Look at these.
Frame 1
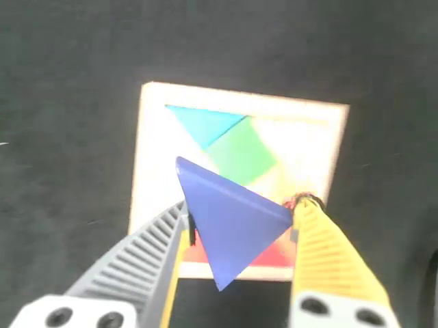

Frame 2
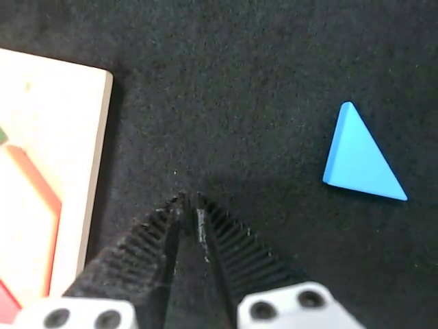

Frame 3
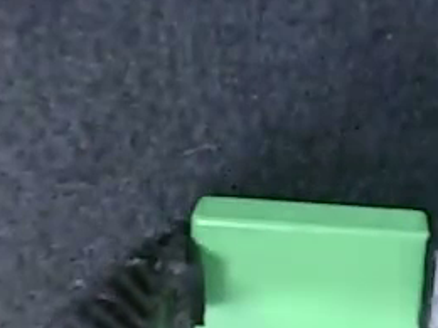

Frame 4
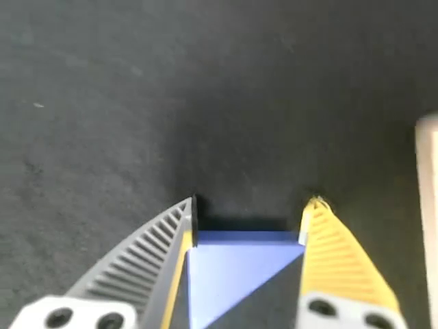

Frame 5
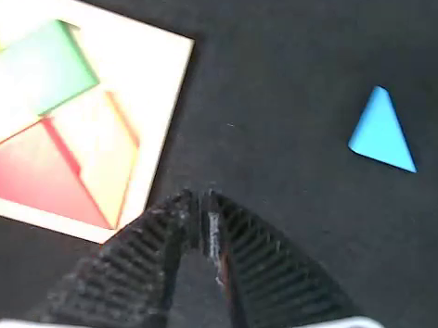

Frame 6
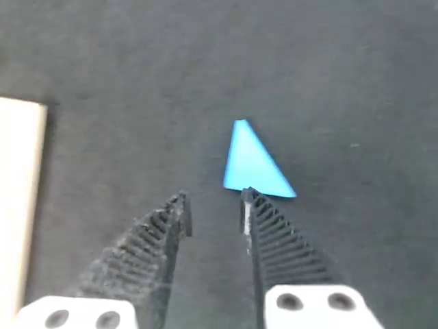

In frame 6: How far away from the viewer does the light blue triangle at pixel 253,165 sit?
The depth is 15.7 cm.
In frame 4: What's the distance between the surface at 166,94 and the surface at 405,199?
9.1 cm or so.
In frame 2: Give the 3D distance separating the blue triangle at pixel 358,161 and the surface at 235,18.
Roughly 7.8 cm in a straight line.
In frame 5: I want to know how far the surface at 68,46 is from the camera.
Close to 20.6 cm.
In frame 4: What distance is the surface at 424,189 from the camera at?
Depth: 10.8 cm.
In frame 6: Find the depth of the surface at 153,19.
Estimated at 15.7 cm.
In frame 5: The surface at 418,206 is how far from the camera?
The camera is 23.3 cm from the surface at 418,206.
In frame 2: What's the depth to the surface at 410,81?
Its depth is about 13.3 cm.
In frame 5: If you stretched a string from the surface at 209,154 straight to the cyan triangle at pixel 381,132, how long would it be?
Looks like 8.9 cm.
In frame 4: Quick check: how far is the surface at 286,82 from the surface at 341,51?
It's about 1.8 cm.
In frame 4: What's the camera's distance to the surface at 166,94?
10.0 cm, roughly.
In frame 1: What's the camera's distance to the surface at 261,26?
Estimated at 17.3 cm.
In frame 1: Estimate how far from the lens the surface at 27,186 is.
18.6 cm from the camera.
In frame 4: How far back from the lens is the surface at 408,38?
Its depth is about 9.1 cm.
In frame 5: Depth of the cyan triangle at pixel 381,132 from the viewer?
About 21.1 cm.
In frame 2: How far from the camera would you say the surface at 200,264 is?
It's roughly 13.8 cm from the lens.
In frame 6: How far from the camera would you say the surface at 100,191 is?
15.9 cm from the camera.
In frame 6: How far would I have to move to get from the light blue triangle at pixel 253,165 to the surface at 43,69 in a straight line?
Straight line: 11.4 cm.
